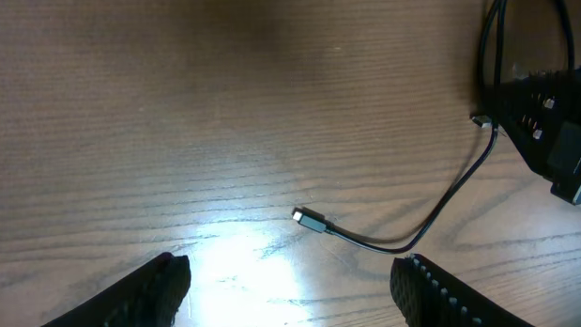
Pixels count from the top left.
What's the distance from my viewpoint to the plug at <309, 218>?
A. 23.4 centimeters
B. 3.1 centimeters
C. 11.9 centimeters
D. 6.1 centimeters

A

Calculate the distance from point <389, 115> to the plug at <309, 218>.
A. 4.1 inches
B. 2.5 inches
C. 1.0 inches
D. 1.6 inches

A

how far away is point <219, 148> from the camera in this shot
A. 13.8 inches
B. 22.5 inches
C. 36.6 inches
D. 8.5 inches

D

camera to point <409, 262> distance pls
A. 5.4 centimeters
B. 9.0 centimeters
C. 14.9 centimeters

B

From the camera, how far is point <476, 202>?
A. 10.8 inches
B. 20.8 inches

A

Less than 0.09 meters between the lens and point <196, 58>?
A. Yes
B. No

B

